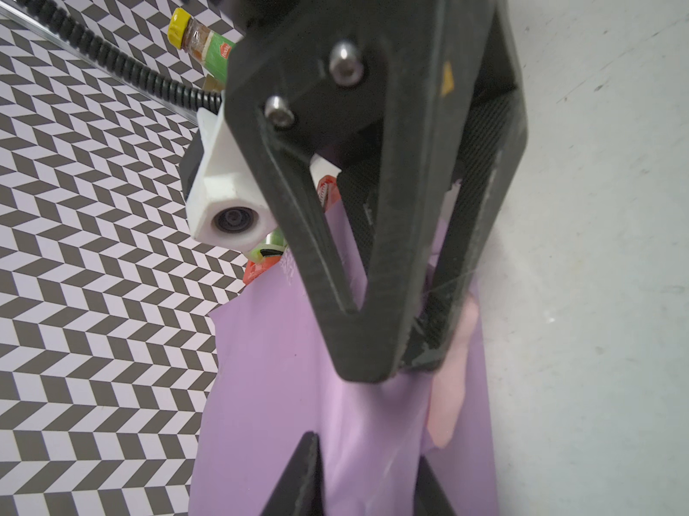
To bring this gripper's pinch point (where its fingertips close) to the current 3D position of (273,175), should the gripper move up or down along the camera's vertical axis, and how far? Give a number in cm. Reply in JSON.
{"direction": "up", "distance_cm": 7.5}

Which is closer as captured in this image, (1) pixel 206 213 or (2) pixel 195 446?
(1) pixel 206 213

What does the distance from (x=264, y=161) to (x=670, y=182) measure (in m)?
0.139

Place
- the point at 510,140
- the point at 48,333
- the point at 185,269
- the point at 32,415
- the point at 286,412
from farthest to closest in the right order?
the point at 185,269, the point at 48,333, the point at 32,415, the point at 286,412, the point at 510,140

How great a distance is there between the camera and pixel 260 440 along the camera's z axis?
0.151 m

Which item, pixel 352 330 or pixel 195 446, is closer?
pixel 352 330

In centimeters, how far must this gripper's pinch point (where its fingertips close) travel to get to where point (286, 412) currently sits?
5.4

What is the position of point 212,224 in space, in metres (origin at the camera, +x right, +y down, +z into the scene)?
(-0.061, -0.014, 0.134)

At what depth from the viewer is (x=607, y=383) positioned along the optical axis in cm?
10.1

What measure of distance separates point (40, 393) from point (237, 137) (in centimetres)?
41.9

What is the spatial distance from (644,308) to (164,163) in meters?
0.675

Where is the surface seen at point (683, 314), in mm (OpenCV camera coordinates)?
(108, 17, 92)

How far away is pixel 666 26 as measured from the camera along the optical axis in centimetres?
12.1

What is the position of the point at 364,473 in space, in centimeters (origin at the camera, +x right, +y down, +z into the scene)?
(0.5, 5.4, 7.5)

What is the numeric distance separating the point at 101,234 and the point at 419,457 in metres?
0.532

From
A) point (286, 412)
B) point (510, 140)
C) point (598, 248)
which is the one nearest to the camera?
point (510, 140)

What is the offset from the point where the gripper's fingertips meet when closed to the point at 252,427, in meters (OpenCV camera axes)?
(-0.051, 0.037, 0.070)

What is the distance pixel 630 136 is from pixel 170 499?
49.8 cm

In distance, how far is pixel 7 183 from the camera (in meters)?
0.389

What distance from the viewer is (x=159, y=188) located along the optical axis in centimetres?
53.1

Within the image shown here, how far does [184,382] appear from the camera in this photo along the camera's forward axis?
0.402 m

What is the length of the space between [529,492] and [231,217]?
16.4 cm

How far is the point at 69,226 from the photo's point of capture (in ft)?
1.344

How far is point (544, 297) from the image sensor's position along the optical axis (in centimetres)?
12.5

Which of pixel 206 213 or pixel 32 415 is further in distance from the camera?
pixel 32 415

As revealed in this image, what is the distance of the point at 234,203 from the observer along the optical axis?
4.99 inches

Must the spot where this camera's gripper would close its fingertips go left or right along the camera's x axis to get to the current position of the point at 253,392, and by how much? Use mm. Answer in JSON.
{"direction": "left", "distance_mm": 54}
